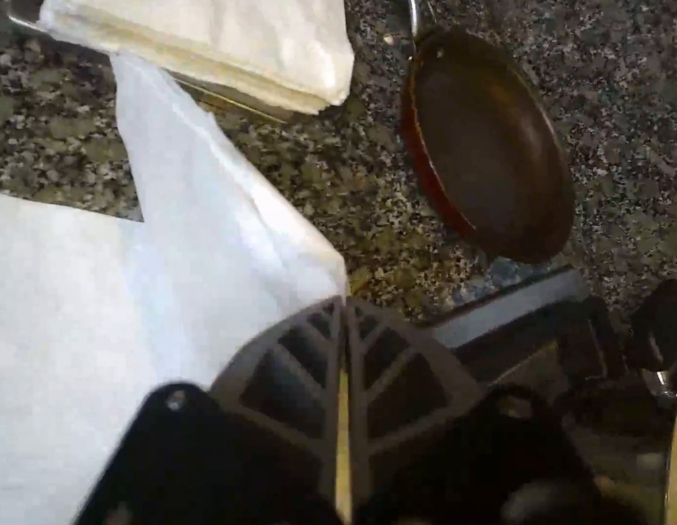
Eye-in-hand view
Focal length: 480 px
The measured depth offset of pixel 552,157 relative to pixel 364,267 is 11.4cm.
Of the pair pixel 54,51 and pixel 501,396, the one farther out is pixel 54,51.
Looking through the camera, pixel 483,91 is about 41.8cm away.
